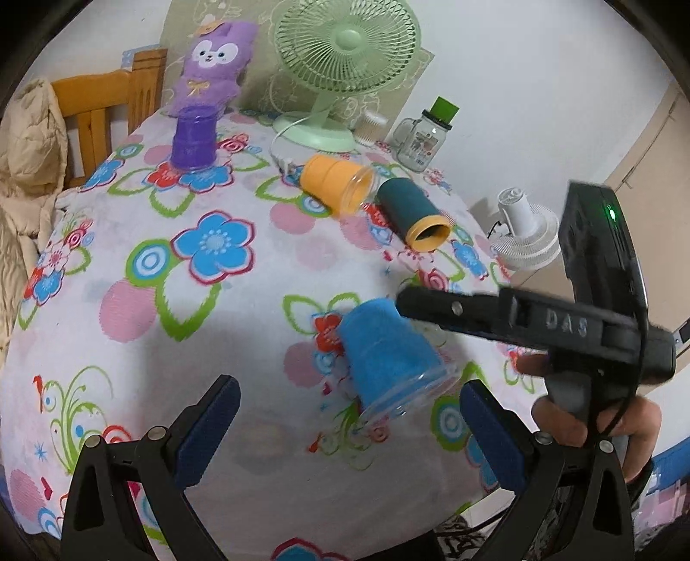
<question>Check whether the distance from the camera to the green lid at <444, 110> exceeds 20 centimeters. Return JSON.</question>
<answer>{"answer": true}</answer>
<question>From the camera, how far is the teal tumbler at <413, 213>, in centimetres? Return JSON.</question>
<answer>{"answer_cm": 31.9}</answer>
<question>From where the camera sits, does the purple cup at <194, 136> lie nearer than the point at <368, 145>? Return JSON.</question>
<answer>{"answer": true}</answer>
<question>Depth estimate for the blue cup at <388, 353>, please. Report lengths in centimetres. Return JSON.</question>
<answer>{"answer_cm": 16.8}</answer>
